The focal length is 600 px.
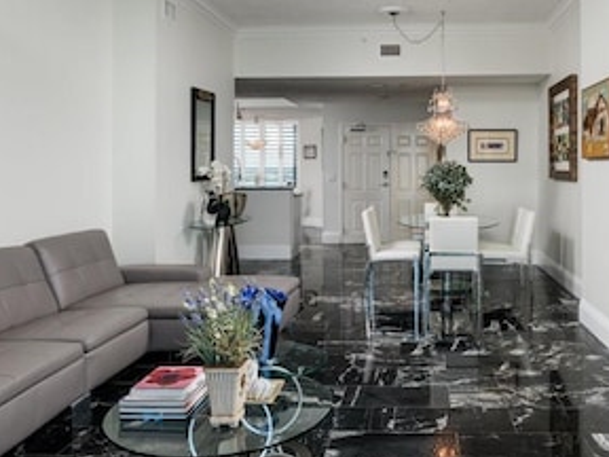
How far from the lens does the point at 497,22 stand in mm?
6235

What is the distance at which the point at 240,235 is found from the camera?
348 inches

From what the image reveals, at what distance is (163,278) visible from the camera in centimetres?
456

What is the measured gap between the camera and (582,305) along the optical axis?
455cm

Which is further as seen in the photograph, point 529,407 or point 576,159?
point 576,159

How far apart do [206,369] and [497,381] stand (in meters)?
1.95

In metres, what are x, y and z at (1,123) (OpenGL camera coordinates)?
(-1.76, 0.65, -3.85)

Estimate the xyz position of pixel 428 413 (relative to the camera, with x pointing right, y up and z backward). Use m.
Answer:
(0.65, -0.94, -3.08)

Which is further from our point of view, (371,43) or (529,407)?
(371,43)

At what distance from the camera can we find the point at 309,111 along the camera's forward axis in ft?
38.8

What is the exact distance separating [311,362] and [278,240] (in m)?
6.01

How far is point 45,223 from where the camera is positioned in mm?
4318

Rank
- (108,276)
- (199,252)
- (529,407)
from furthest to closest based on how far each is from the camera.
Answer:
(199,252)
(108,276)
(529,407)

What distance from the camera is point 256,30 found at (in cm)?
685

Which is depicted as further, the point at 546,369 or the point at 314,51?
the point at 314,51

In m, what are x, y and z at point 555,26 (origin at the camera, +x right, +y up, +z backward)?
(2.70, 2.18, -5.91)

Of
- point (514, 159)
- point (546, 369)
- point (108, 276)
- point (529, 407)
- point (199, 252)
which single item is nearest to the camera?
point (529, 407)

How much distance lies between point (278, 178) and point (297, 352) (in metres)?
10.2

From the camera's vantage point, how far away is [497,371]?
3.62 meters

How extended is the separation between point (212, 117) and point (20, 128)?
242 cm

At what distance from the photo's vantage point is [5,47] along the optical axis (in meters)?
3.86

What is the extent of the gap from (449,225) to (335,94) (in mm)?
4904

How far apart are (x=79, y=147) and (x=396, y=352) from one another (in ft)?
8.99
